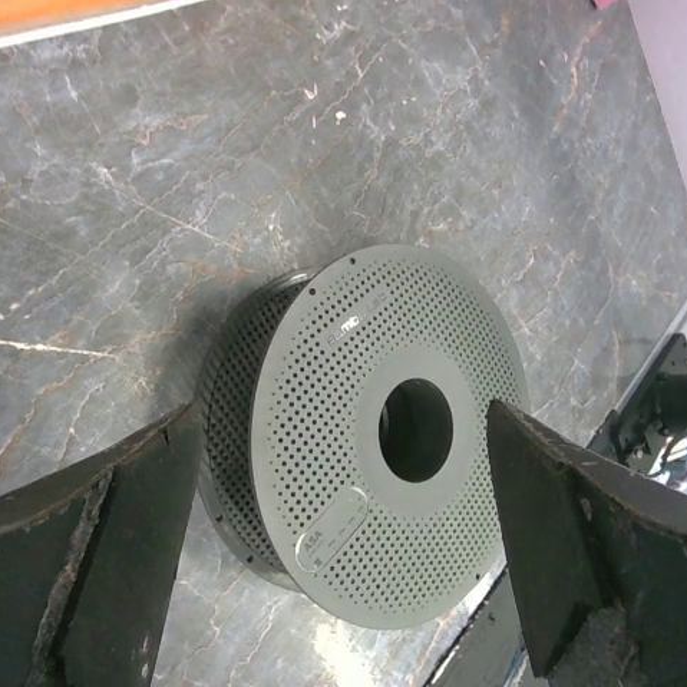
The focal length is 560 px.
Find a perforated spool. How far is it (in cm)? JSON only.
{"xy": [393, 314], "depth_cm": 29.2}
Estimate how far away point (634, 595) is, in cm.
7.2
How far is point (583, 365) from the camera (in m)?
0.526
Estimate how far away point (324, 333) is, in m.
0.264
